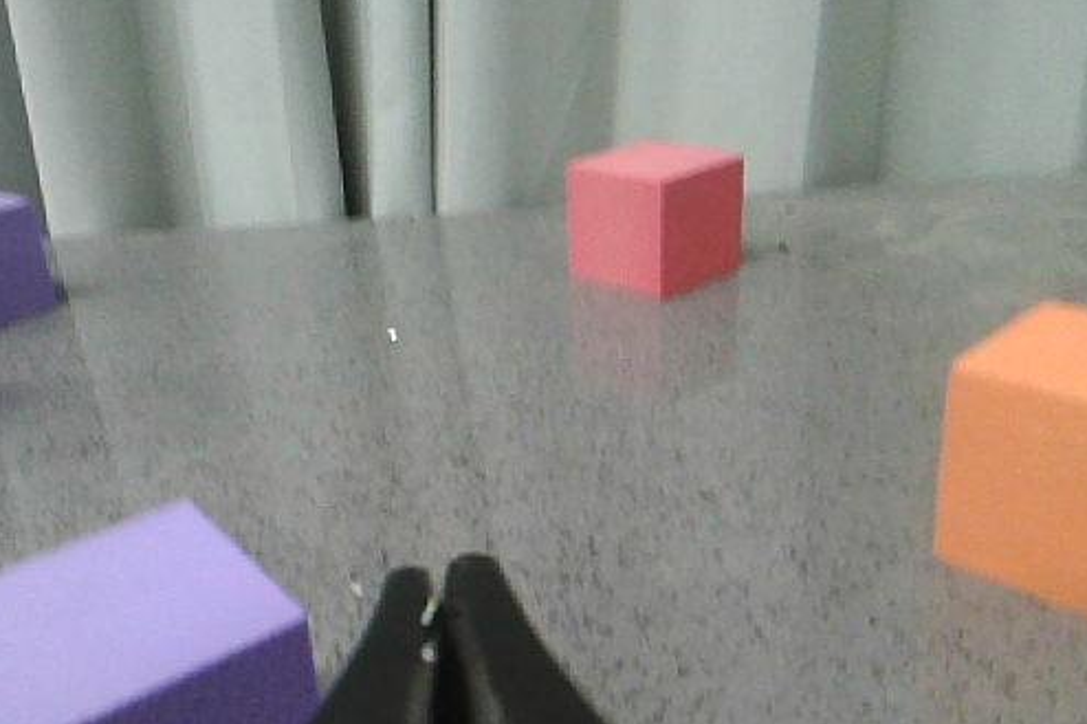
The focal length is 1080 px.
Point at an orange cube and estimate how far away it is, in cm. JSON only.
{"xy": [1044, 412], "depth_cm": 27.4}
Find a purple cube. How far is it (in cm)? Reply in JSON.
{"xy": [128, 681], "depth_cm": 19.8}
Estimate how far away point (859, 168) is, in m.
0.706
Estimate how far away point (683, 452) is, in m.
0.380
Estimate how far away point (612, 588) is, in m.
0.311
